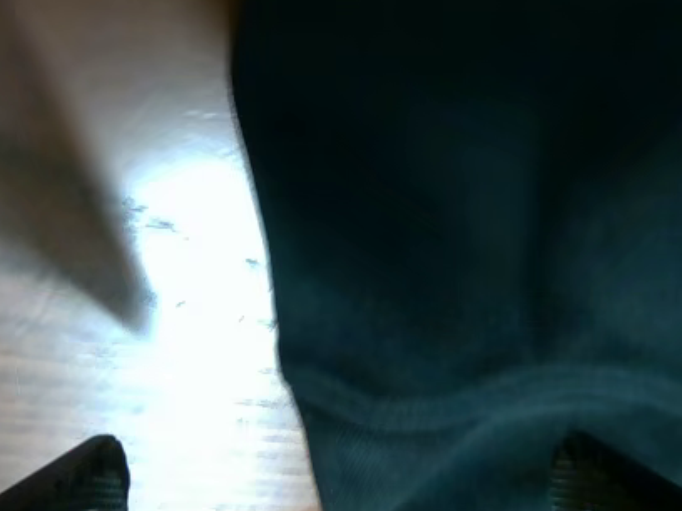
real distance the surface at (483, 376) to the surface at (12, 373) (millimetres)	100
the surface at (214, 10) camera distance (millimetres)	81
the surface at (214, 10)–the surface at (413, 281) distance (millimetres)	61
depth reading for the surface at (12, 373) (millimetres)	112
